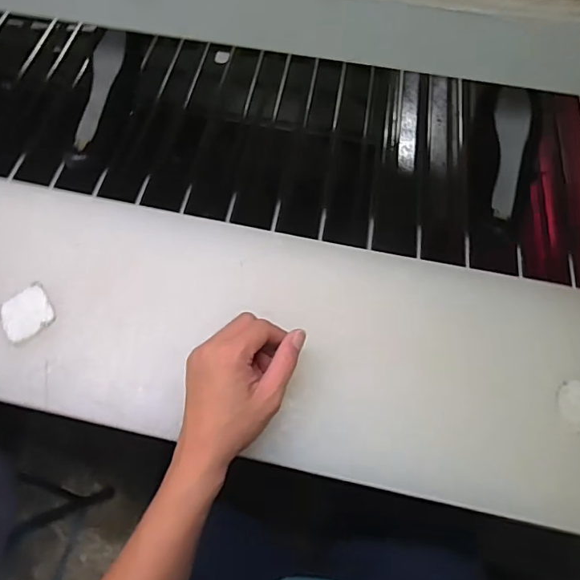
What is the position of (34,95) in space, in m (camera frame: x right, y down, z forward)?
(-0.375, -0.287, 0.629)

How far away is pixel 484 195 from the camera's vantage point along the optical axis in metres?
0.62

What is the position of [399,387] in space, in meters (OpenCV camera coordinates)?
(0.116, 0.097, 0.543)

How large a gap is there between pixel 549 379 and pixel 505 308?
7.9cm

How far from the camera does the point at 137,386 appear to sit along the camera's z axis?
495 millimetres

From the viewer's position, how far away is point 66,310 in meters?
0.51

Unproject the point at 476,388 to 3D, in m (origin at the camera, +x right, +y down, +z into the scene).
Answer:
(0.195, 0.096, 0.536)

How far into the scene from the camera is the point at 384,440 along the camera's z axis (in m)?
0.52

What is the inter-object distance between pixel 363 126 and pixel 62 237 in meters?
0.64

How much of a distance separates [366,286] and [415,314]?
0.06 m

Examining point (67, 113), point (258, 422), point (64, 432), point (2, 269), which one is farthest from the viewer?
point (64, 432)

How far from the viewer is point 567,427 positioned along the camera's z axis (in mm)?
506

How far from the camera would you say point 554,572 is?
33.64 inches

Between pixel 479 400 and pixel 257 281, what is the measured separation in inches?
10.36

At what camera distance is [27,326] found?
0.50 meters

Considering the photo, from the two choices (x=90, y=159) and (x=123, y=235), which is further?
(x=90, y=159)

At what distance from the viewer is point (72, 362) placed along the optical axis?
499 millimetres

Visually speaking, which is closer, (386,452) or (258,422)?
(258,422)

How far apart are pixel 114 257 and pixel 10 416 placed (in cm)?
39.7

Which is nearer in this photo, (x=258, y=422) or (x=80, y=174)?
(x=258, y=422)

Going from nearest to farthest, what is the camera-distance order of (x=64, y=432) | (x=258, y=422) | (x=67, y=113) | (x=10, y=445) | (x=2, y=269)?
(x=258, y=422)
(x=2, y=269)
(x=67, y=113)
(x=10, y=445)
(x=64, y=432)

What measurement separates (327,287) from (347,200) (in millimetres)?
352

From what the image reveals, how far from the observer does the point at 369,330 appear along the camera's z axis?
21.85 inches
